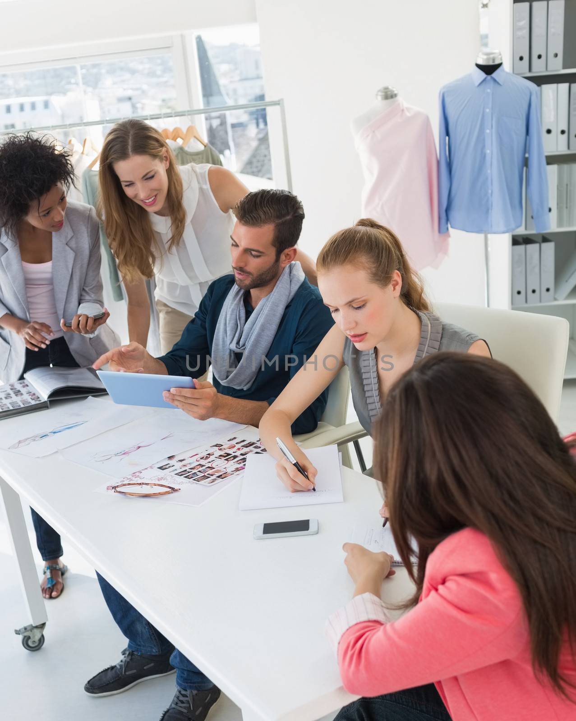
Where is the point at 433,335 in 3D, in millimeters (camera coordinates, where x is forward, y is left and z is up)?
(1572, -335, 57)

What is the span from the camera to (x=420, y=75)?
3.89 m

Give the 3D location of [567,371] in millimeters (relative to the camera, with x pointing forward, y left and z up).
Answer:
(3703, -1514, -57)

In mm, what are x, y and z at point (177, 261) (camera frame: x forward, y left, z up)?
(2428, 392, 351)

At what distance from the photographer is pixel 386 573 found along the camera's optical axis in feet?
3.45

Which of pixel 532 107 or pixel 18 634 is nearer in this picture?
pixel 18 634

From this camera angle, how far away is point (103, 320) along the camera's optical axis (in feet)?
7.02

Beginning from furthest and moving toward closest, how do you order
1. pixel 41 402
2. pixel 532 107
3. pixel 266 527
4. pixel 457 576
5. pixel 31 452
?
pixel 532 107, pixel 41 402, pixel 31 452, pixel 266 527, pixel 457 576

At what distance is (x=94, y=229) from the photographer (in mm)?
2273

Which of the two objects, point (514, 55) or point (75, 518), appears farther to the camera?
point (514, 55)

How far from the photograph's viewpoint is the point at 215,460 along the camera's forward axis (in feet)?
5.07

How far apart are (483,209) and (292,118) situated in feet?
4.48

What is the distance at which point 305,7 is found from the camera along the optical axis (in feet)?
12.5

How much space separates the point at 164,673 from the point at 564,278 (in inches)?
114

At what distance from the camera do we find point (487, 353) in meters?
1.49

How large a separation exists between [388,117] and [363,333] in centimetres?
198

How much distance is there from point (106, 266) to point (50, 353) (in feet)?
2.97

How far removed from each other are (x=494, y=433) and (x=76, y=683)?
63.4 inches

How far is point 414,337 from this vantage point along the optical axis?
159 cm

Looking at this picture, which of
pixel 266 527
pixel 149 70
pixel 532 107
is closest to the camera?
pixel 266 527

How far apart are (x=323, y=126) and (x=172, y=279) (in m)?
1.94

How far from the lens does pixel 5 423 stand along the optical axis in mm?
1860

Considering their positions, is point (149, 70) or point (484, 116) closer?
point (484, 116)
